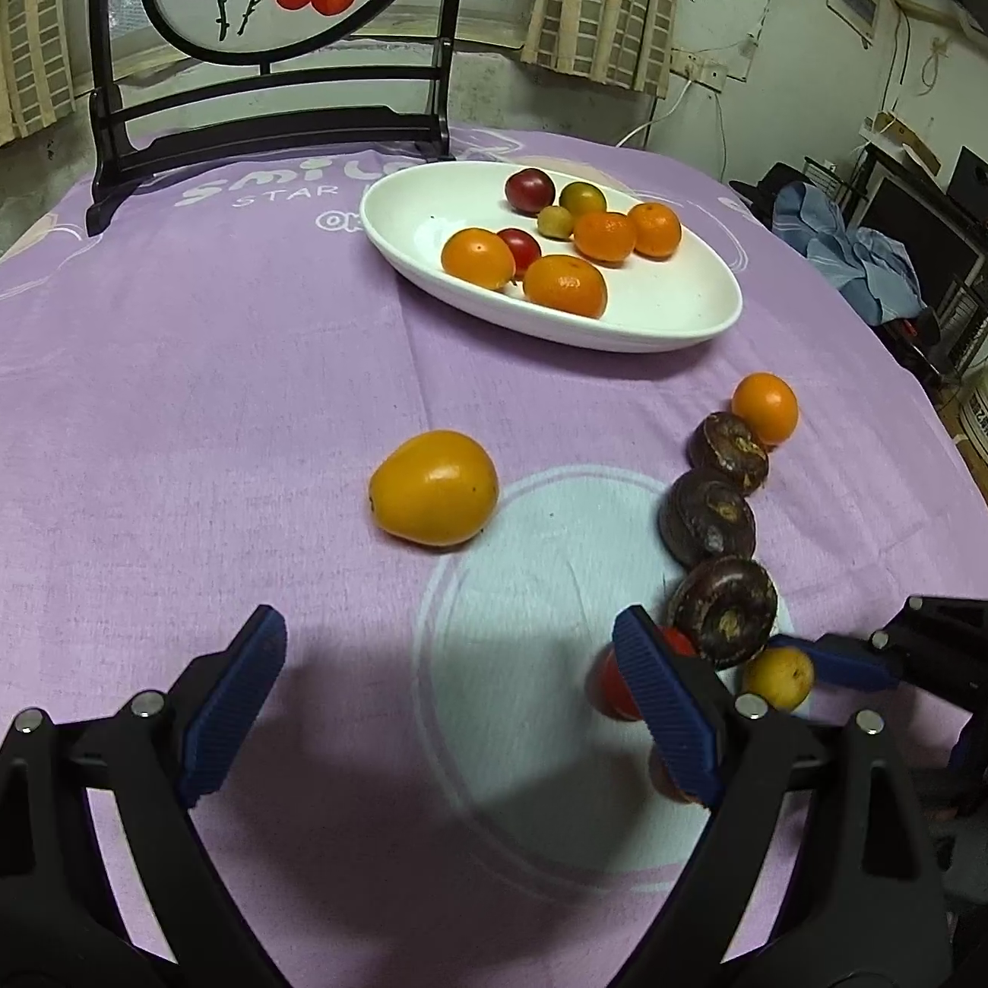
Of the two, the white oval plate and the yellow-orange fruit, which one is farther back?
the white oval plate

Judging by the image, how wide do you think the yellow-orange fruit is?
41mm

So how far away from us is the dark wooden stand in this picture?
338mm

